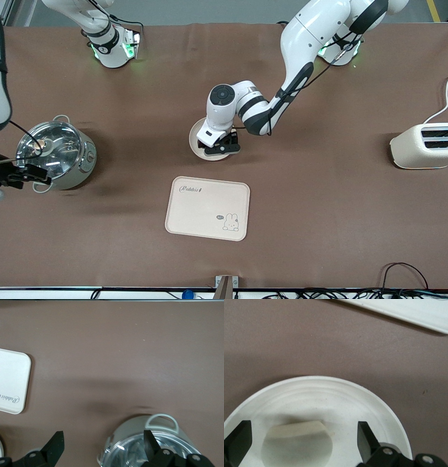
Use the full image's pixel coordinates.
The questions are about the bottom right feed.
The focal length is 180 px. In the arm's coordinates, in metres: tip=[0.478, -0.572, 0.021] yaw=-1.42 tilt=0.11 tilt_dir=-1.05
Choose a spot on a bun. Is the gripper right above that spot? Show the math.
Bun: at (298, 431)
Where the gripper would land: (304, 431)
Offset right in the picture ≈ -0.006 m
Offset up in the picture ≈ 0.001 m
Picture right, in the arm's axes = (cos(yaw), sin(yaw)) = (cos(-1.42), sin(-1.42)) = (0.150, -0.989)
Picture up, in the arm's axes = (-sin(yaw), cos(yaw)) = (0.989, 0.150)
Move = offset right · picture right + offset up · picture up = -0.006 · (0.150, -0.989) + 0.001 · (0.989, 0.150) = (0.000, 0.006) m
New position = tip + move = (0.478, -0.572) + (0.000, 0.006) = (0.478, -0.566) m
Length of the move = √(0.000² + 0.006²) = 0.006 m
Lined up (within 0.02 m)? 0.006 < 0.02, so yes
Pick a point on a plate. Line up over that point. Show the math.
Plate: at (370, 404)
Where the gripper would land: (304, 431)
Offset right in the picture ≈ 0.067 m
Offset up in the picture ≈ 0.019 m
Picture right, in the arm's axes = (cos(yaw), sin(yaw)) = (cos(-1.42), sin(-1.42)) = (0.150, -0.989)
Picture up, in the arm's axes = (-sin(yaw), cos(yaw)) = (0.989, 0.150)
Move = offset right · picture right + offset up · picture up = 0.067 · (0.150, -0.989) + 0.019 · (0.989, 0.150) = (0.029, -0.063) m
New position = tip + move = (0.478, -0.572) + (0.029, -0.063) = (0.507, -0.635) m
Length of the move = √(0.029² + (-0.063)²) = 0.069 m
Lined up already (within 0.02 m)? 0.069 ≥ 0.02, so no
